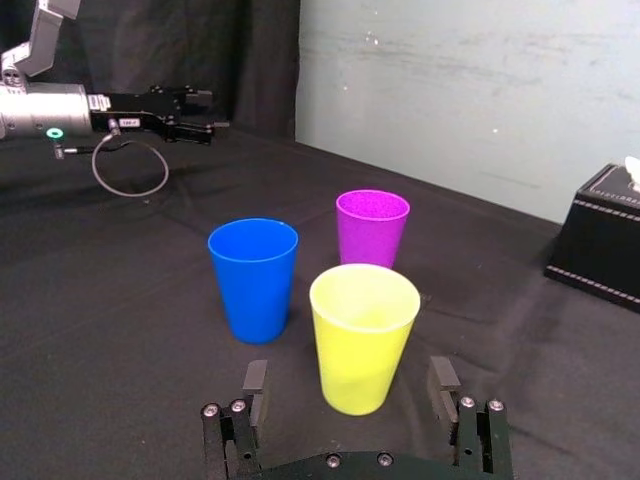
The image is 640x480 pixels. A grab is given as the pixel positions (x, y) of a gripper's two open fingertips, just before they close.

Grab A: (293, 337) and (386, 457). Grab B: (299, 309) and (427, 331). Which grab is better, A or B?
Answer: B

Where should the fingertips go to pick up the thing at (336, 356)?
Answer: [[292, 322], [429, 341]]

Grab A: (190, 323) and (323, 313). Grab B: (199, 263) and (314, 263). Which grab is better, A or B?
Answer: B

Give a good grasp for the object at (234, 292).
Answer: [[197, 276], [311, 269]]

